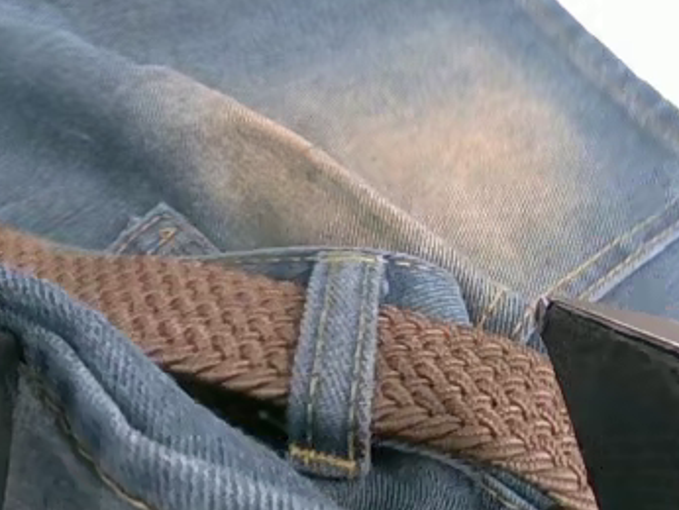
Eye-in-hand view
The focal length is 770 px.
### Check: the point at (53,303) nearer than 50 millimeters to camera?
no

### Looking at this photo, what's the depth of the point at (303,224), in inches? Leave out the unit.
6.8

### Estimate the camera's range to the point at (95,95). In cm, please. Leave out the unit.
17.7

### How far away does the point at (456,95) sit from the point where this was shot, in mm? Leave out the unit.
253

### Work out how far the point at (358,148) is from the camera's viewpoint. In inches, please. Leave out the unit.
8.8

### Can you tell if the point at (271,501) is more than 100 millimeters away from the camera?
no

